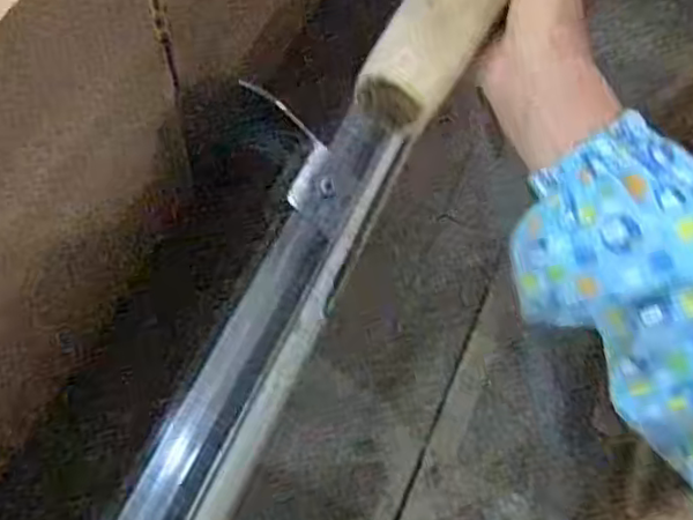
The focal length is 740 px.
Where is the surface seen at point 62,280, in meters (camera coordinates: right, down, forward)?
(-0.187, 0.011, 0.493)

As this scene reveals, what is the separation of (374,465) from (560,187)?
1039mm

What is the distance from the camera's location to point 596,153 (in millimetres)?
361

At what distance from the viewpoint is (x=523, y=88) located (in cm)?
37.8

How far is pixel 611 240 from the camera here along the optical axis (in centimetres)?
34.9

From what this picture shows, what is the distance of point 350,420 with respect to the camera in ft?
4.453

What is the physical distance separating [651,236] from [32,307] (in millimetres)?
368

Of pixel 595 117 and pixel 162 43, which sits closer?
pixel 595 117

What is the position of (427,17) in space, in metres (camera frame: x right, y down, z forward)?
(0.042, -0.124, 0.365)

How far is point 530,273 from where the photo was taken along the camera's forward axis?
387 mm

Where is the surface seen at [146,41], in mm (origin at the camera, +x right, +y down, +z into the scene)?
(-131, -144, 467)

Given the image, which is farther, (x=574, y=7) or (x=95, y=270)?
(x=95, y=270)

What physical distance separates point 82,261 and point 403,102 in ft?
0.842

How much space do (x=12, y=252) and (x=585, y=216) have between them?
0.334 m

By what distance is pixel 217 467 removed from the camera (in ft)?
1.390

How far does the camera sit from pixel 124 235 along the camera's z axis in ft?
1.715

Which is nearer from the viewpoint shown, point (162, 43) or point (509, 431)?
point (162, 43)

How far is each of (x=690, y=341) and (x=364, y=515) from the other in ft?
3.496

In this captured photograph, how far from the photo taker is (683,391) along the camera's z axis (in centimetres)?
36.8

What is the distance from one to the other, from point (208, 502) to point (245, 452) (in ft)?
0.100

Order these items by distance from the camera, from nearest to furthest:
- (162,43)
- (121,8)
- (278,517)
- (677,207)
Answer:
1. (677,207)
2. (121,8)
3. (162,43)
4. (278,517)

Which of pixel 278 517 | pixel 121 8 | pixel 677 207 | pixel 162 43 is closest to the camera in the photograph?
pixel 677 207

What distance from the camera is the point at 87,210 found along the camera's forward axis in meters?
0.491
